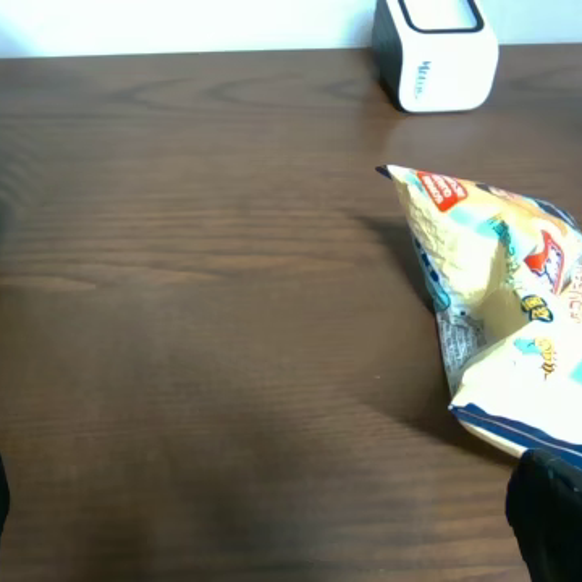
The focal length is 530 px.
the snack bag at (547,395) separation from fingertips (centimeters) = 13.5
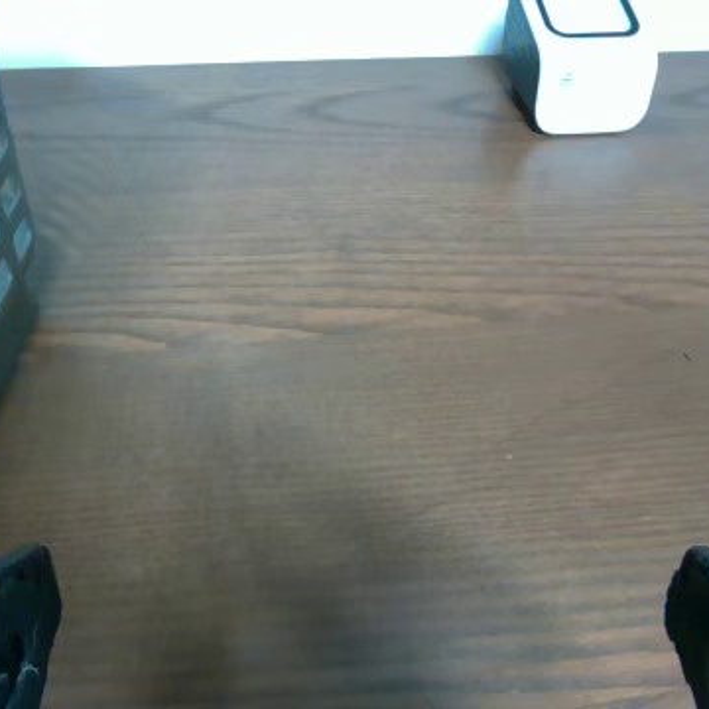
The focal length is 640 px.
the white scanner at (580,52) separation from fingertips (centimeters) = 43.6
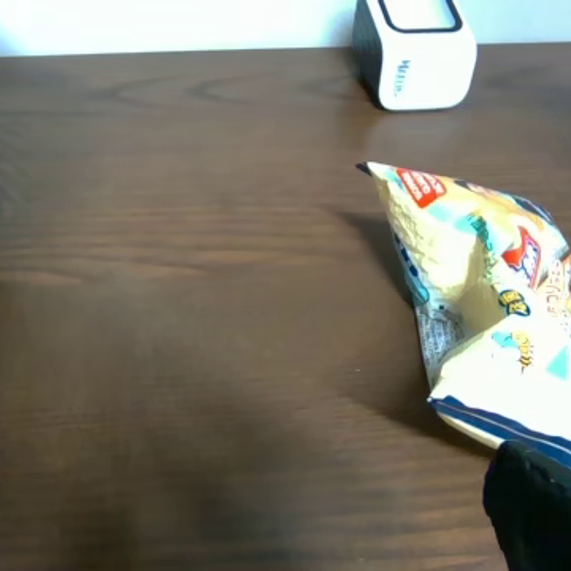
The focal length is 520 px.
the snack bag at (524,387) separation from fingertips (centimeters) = 13.5
